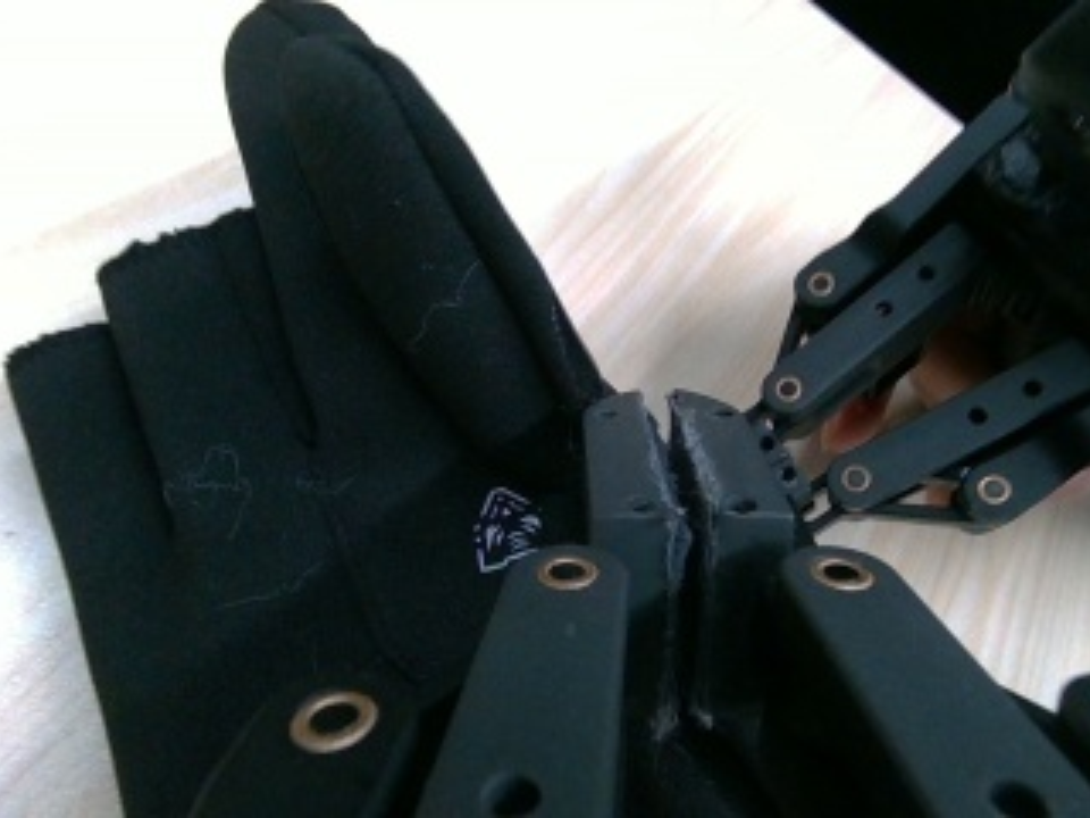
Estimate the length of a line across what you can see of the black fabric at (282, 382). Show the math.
Actual size ≈ 8.4 cm
Endpoints: (41, 491), (538, 268)
Size in the image = √((538 - 41)² + (491 - 268)²) = 545 px
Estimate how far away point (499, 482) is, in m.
0.143
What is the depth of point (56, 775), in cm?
10.7
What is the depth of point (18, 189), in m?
0.150
